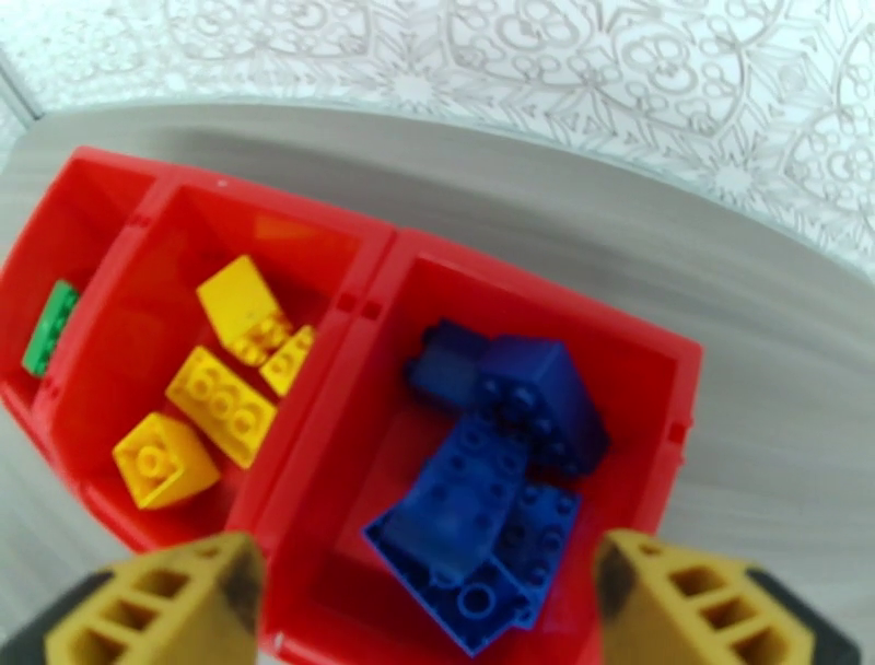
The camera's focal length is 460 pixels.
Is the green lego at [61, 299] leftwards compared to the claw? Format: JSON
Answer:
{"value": true}
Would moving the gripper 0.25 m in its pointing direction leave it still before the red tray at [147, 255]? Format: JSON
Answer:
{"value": false}
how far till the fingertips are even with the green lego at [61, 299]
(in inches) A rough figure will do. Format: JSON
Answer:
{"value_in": 6}
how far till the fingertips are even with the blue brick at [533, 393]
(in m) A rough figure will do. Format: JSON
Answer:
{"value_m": 0.07}
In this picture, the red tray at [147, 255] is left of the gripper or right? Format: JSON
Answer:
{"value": "left"}
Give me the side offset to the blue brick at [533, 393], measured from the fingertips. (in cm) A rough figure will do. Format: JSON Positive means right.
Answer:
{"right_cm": 3}
